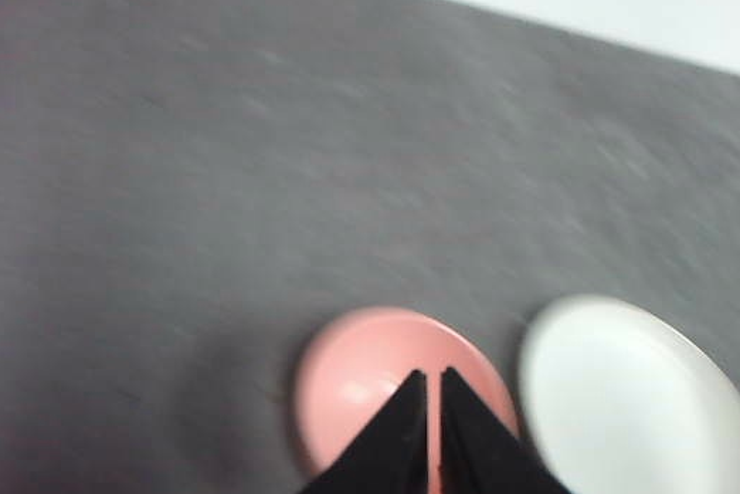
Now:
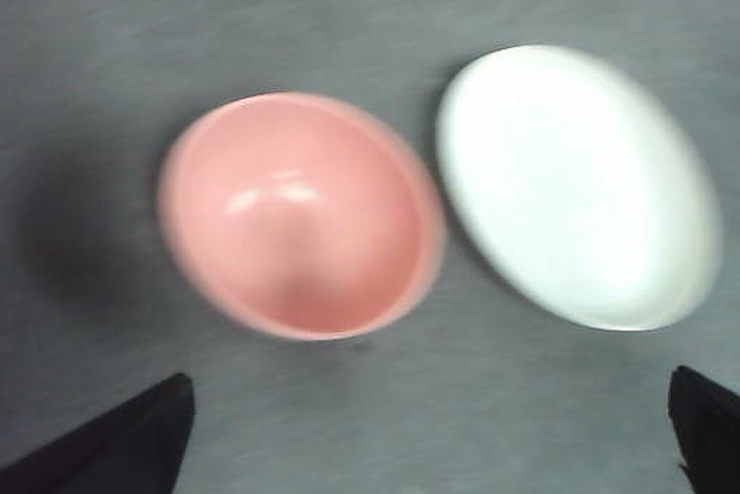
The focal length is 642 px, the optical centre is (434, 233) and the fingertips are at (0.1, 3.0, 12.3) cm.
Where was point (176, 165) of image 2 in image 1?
[317, 362]
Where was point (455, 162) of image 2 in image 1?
[533, 392]
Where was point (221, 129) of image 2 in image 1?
[358, 336]
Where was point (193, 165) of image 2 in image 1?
[330, 364]
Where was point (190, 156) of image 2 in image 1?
[329, 357]
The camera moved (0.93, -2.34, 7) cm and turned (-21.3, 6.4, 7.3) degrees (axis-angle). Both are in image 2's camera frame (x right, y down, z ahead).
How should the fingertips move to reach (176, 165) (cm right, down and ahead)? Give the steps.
Same point in image 1: (317, 362)
Lens distortion: small
Without the rotation = (317, 362) rotated by (21.3, -6.4, -7.3) degrees = (244, 140)
Disparity in x = 244 − 176 = 68 px
Pixels from centre = 244 − 434 = -190 px
Depth = (focal length × move right − pixels from centre × move ahead) ÷ disparity = (642 × 0.93 − (-190) × 7) ÷ 68 = (597.06 − (-1330)) ÷ 68 = 1927.06 ÷ 68 = 28.3 cm
Right of the camera = (x − centre x) × depth ÷ focal length = (176 − 434) × 28.3 ÷ 642 = -11.4 cm
Down from the camera = (y − centre y) × depth ÷ focal length = (165 − 233) × 28.3 ÷ 642 = -3.0 cm
Offset = (right, down, depth) − fingertips = (-11.4, -3.0, 28.3) − (0.1, 3.0, 12.3) = (-11.5, -6.0, 16.0) cm
Is that point where the fingertips would close? no
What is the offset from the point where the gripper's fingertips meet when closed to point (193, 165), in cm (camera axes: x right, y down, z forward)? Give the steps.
Same point in image 1: (330, 364)
Lens distortion: small
Without the rotation = (330, 364) rotated by (21.3, -6.4, -7.3) degrees = (258, 140)
Disparity in x = 258 − 193 = 65 px
Pixels from centre = 258 − 434 = -176 px
Depth = (focal length × move right − pixels from centre × move ahead) ÷ disparity = (642 × 0.93 − (-176) × 7) ÷ 65 = (597.06 − (-1232)) ÷ 65 = 1829.06 ÷ 65 = 28.1 cm
Right of the camera = (x − centre x) × depth ÷ focal length = (193 − 434) × 28.1 ÷ 642 = -10.5 cm
Down from the camera = (y − centre y) × depth ÷ focal length = (165 − 233) × 28.1 ÷ 642 = -3.0 cm
Offset = (right, down, depth) − fingertips = (-10.5, -3.0, 28.1) − (0.1, 3.0, 12.3) = (-10.6, -6.0, 15.8) cm
Is that point where the fingertips would close? no
